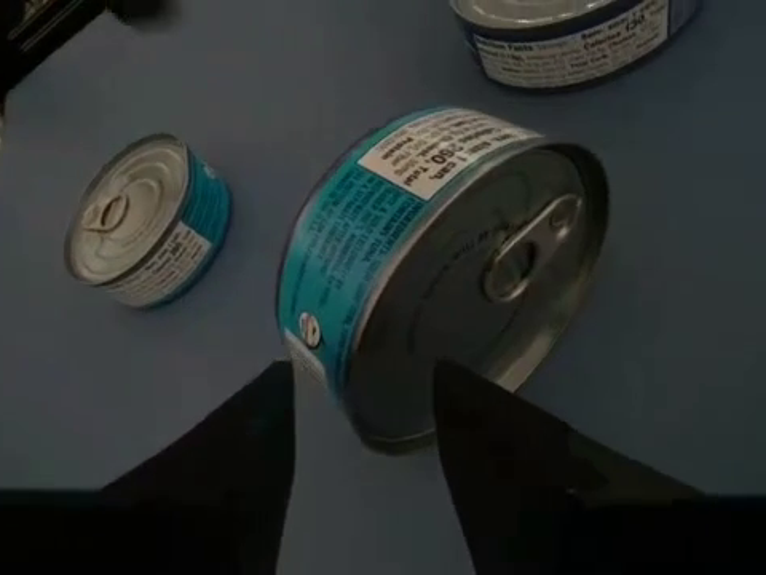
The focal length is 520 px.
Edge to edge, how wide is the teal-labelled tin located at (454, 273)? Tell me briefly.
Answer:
Something like 71 mm.
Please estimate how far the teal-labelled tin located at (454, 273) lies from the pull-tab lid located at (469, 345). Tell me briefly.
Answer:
Just about 27 mm.
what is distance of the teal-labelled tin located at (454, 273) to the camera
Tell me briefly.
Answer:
Somewhere near 110 mm.
